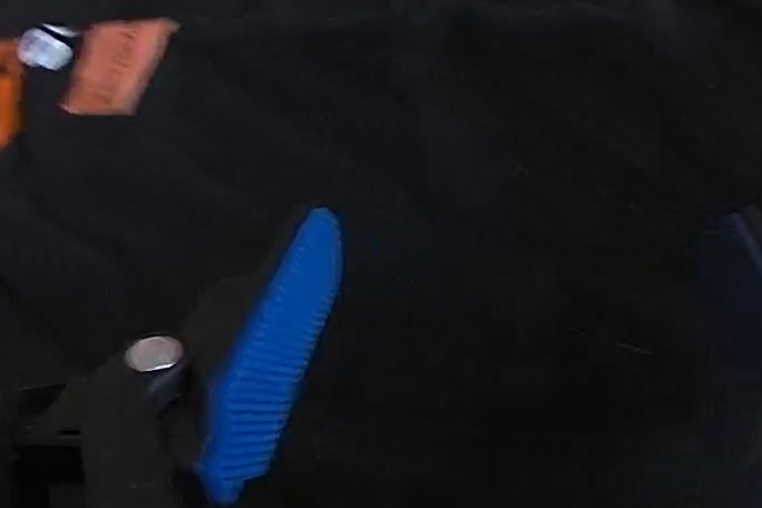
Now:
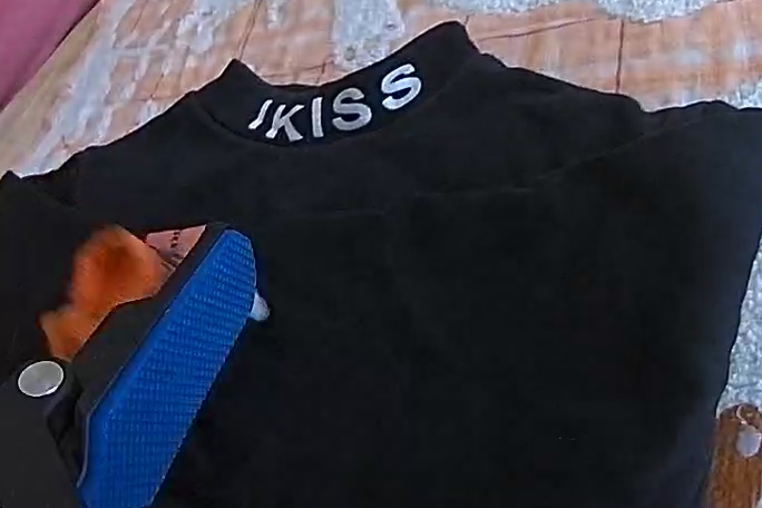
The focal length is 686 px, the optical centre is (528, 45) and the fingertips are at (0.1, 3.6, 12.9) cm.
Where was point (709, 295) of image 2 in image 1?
out of view
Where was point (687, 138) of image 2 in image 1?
out of view
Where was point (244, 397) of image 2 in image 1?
[187, 246]
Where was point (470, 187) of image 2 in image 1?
[537, 2]
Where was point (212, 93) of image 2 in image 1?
out of view
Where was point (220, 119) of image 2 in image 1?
out of view
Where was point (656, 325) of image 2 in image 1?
out of view
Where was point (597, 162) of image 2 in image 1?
out of view
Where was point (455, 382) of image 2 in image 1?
[497, 246]
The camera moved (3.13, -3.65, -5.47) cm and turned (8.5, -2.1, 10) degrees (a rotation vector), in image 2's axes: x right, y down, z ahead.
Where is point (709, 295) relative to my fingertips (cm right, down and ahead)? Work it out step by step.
Match in image 1: out of view, so can't triangulate
Estimated depth ≈ 18.5 cm
Right of the camera ≈ 5.2 cm
Down from the camera ≈ 7.3 cm
From the fingertips = (right, down, depth) − fingertips = (5.2, 7.3, 18.5) − (0.1, 3.6, 12.9) = (5.1, 3.7, 5.6) cm
Between the fingers? no
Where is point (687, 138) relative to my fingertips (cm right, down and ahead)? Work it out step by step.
Match in image 1: out of view, so can't triangulate
Estimated depth ≈ 21.9 cm
Right of the camera = (x − centre x) × depth / focal length = (687 − 528) × 21.9 / 686 = 5.1 cm
Down from the camera = (y − centre y) × depth / focal length = (138 − 45) × 21.9 / 686 = 3.0 cm
From the fingertips = (right, down, depth) − fingertips = (5.1, 3.0, 21.9) − (0.1, 3.6, 12.9) = (5.0, -0.6, 9.0) cm
Between the fingers? no
